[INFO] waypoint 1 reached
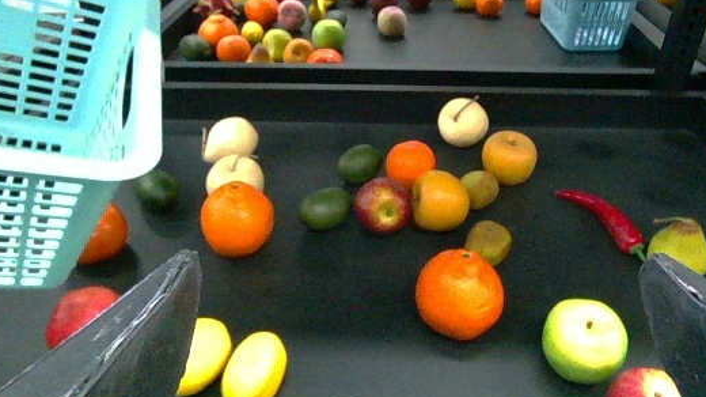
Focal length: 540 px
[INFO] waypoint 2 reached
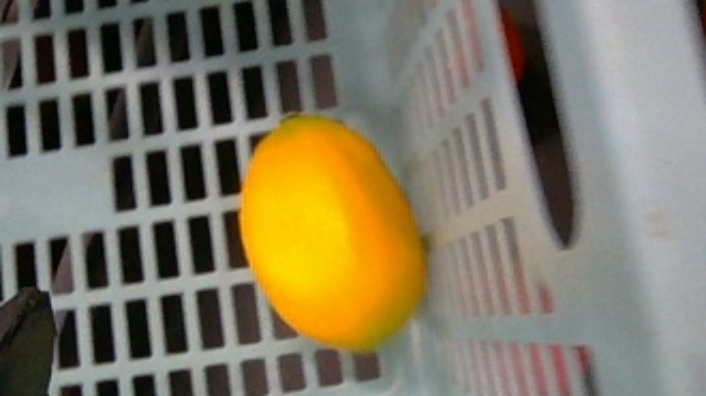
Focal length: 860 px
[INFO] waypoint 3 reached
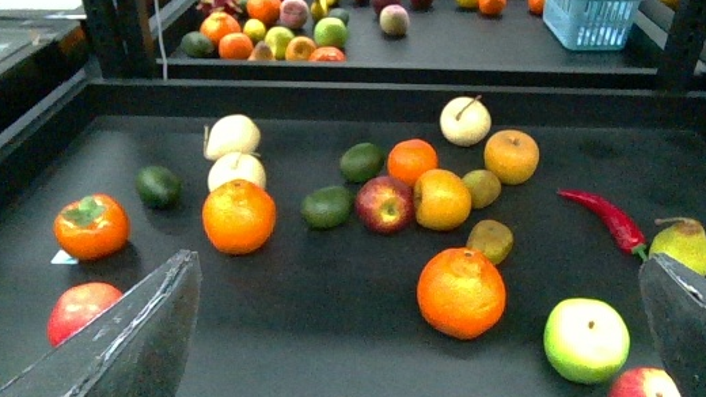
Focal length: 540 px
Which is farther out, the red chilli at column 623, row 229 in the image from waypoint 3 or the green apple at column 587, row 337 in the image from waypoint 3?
Probably the red chilli.
